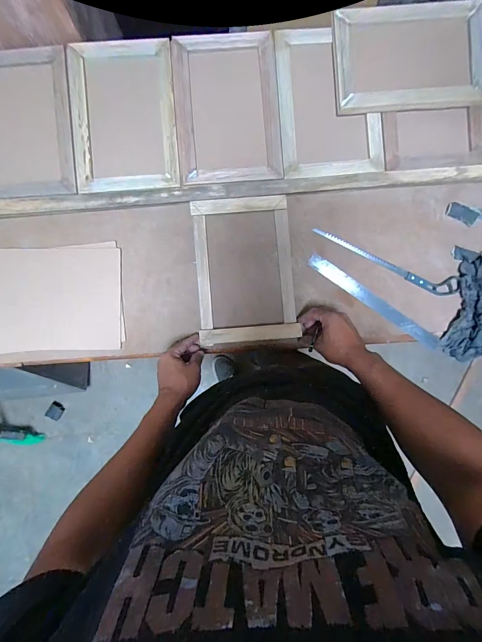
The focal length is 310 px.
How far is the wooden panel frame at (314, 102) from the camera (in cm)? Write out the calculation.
Opposite edges: (327, 28), (327, 177)
Real size: about 30.1 cm
Size in pixels = 177 - 28 = 149 px
Depth = focal length * real size / size in pixels = 310 * 30.1 / 149 = 62.6 cm
